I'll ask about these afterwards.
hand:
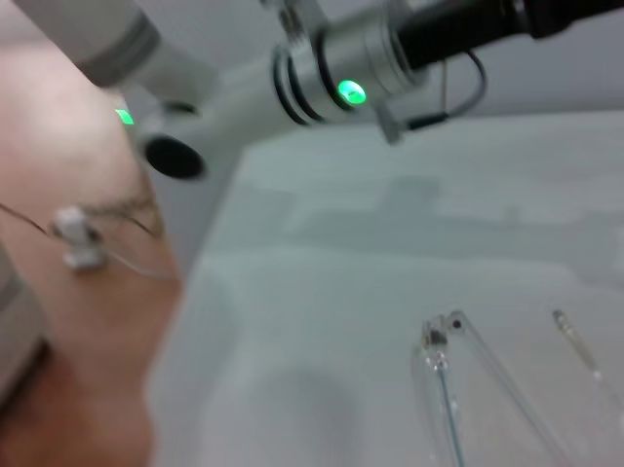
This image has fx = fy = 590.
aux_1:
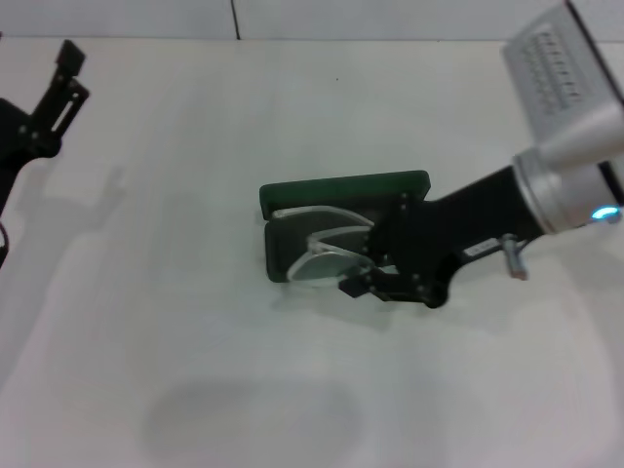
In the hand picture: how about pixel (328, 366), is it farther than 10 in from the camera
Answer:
Yes.
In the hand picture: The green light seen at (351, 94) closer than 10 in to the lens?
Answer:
No.
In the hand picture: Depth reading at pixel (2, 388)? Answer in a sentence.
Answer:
It's roughly 49.5 in from the lens.
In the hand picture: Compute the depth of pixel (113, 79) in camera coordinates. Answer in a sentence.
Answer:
It's roughly 14.6 in from the lens.
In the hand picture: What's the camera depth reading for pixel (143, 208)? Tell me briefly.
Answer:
Close to 76.9 in.
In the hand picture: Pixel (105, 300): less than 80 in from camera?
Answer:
Yes.
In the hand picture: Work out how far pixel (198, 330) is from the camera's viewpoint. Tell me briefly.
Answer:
Roughly 16.6 in from the viewpoint.
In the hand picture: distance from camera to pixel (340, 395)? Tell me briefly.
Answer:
Roughly 14.3 in.
